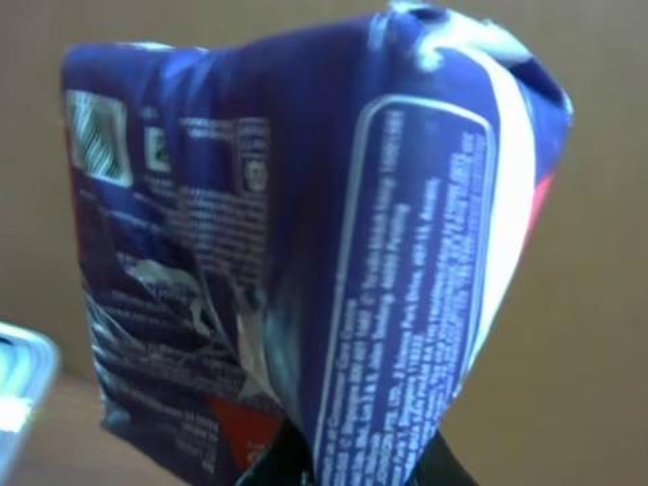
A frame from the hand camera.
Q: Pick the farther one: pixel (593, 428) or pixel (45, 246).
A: pixel (593, 428)
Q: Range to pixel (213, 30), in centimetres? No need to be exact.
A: 28 cm
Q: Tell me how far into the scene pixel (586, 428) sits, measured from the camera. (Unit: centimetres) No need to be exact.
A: 48 cm
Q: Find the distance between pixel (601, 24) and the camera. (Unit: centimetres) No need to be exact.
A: 27 cm
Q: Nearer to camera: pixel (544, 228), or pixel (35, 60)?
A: pixel (35, 60)
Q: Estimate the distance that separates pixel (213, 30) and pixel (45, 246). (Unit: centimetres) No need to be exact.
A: 22 cm
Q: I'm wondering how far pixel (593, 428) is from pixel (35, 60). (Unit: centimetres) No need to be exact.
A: 63 cm
